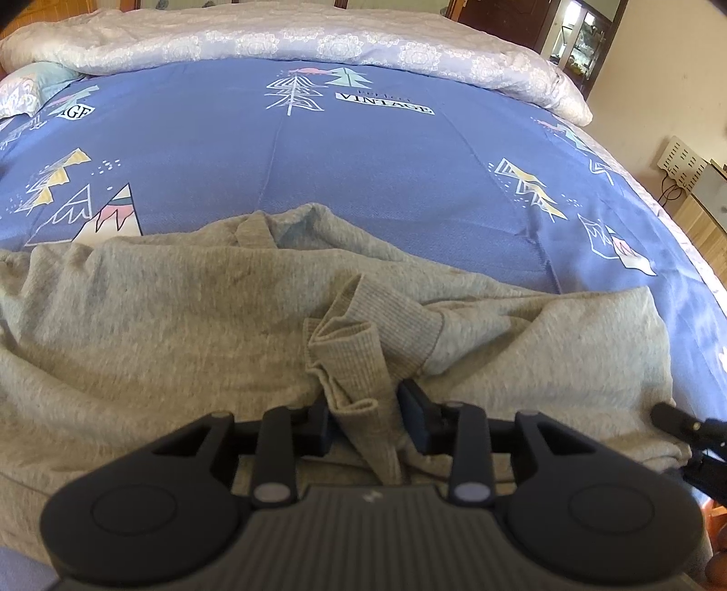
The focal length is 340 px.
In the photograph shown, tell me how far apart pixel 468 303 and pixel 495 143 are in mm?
412

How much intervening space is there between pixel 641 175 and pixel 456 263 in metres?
1.76

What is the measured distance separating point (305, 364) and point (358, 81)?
0.60 metres

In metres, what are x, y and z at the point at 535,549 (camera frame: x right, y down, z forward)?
(0.028, 0.040, 0.043)

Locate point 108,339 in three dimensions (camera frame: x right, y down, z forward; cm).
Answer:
(-13.6, 1.4, 13.6)

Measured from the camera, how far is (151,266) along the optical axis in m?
0.15

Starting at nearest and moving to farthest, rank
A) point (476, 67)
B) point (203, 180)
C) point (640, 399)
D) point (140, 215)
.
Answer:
point (640, 399) → point (140, 215) → point (203, 180) → point (476, 67)

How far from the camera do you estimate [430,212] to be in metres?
0.29

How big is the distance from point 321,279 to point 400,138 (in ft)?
0.99

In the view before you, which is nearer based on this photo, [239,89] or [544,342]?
[544,342]

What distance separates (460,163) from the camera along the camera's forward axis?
37.5 centimetres

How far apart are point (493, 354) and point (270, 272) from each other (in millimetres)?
117

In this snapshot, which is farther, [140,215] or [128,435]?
[140,215]

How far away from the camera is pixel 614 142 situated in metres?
1.35

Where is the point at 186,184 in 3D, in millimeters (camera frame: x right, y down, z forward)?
(-166, -115, 254)

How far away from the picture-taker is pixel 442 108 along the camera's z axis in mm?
513

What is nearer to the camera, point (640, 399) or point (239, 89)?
point (640, 399)

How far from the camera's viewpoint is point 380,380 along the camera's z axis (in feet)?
0.43

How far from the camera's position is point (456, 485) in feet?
0.20

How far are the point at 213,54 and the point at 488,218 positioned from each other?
71.4 centimetres

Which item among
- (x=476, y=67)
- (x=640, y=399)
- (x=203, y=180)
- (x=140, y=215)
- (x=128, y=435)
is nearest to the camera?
(x=128, y=435)

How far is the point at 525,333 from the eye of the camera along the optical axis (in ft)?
0.53

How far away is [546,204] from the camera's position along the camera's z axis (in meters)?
0.36
